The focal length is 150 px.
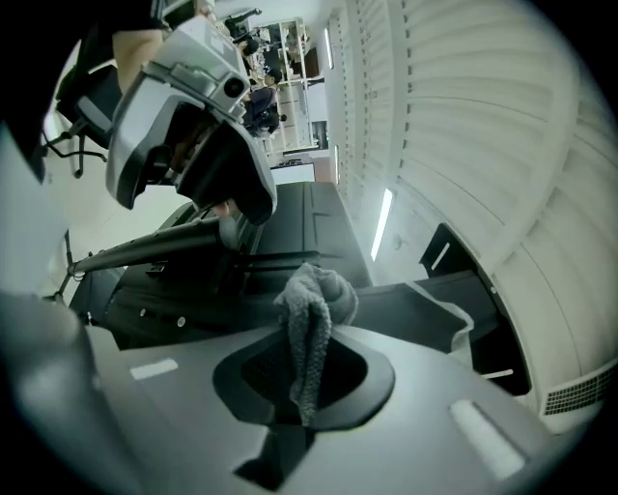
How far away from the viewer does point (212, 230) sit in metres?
0.161

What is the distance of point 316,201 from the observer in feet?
1.528

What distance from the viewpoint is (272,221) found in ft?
1.264

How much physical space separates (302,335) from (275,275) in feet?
0.544

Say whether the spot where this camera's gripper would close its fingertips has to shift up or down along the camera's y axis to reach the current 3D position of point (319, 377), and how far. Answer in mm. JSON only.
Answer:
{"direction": "down", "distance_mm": 26}

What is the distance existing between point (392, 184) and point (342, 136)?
3082mm

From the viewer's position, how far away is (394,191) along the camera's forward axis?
1.406 metres

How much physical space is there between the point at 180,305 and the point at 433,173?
6.586 feet

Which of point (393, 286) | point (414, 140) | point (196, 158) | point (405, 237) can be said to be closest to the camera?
point (196, 158)

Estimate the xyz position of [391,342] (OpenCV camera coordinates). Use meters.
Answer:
(0.042, 0.049, 0.061)

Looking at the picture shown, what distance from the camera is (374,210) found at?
2879mm

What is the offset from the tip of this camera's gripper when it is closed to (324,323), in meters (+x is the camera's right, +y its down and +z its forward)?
(0.016, -0.010, -0.030)

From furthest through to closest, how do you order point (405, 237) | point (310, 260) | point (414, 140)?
1. point (405, 237)
2. point (414, 140)
3. point (310, 260)

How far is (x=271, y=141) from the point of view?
153.46 inches

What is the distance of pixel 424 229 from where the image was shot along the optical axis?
148.0cm

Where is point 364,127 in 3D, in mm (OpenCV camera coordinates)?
(1206, -2611, 2545)

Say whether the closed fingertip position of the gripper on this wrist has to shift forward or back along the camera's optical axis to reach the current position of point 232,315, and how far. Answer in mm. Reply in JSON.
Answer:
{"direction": "forward", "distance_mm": 25}

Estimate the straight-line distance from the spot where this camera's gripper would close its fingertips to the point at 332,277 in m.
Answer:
0.039

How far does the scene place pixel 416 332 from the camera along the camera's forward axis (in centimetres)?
10.9

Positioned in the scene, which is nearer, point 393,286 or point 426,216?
point 393,286

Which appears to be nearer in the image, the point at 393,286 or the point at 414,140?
the point at 393,286

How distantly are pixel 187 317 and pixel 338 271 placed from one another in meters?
0.244

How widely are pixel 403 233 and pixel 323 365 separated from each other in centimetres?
234.9

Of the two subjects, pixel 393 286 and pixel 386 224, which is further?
pixel 386 224

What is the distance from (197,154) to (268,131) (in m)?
4.284

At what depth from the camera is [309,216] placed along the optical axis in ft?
1.319

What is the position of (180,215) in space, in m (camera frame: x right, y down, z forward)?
(-0.529, -0.130, 0.476)
